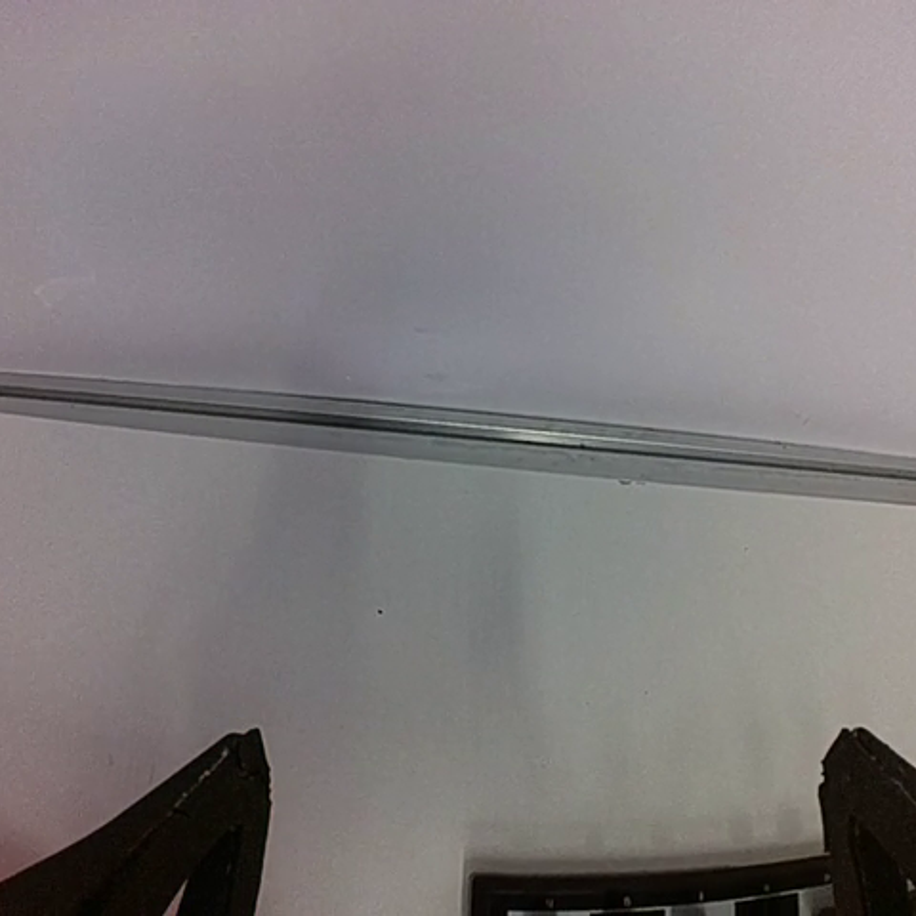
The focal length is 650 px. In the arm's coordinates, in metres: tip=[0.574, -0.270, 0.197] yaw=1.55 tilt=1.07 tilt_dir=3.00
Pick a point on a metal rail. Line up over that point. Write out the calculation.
Metal rail: pixel (371, 428)
Where the gripper would land: (448, 821)
Gap right in the picture ≈ -0.057 m
Gap up in the picture ≈ 0.204 m
Picture right, in the arm's axes = (cos(yaw), sin(yaw)) = (cos(1.55), sin(1.55)) = (0.021, 1.000)
Picture up, in the arm's axes = (-sin(yaw), cos(yaw)) = (-1.000, 0.021)
Move = gap right × picture right + gap up × picture up = -0.057 × (0.021, 1.000) + 0.204 × (-1.000, 0.021) = (-0.205, -0.053) m
Goal = tip + move = (0.574, -0.270) + (-0.205, -0.053) = (0.369, -0.323) m
Length of the move = √((-0.205)² + (-0.053)²) = 0.212 m
Lined up before the move (within 0.02 m)? 0.212 ≥ 0.02, so no
